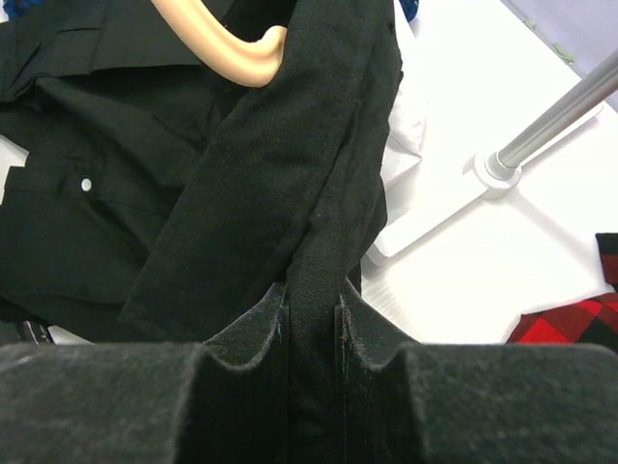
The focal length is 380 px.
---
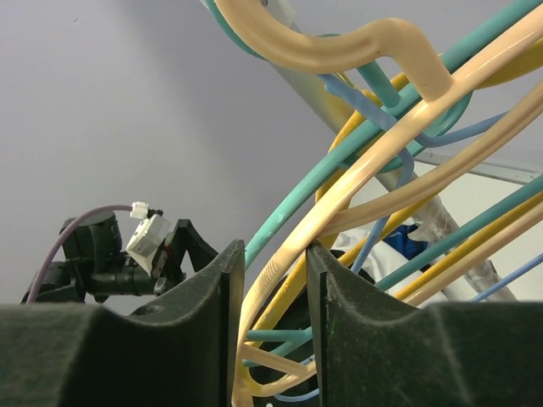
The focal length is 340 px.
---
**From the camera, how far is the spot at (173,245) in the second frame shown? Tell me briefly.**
Estimated at 0.480 m.

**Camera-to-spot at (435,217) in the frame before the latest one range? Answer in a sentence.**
It's about 0.400 m away.

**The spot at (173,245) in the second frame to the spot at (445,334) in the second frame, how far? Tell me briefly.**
Around 0.477 m.

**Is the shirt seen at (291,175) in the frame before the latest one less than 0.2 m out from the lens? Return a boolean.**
True

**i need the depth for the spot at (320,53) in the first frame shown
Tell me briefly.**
Somewhere near 0.109 m.

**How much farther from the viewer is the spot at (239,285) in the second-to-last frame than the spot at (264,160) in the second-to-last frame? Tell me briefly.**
Just about 0.023 m.

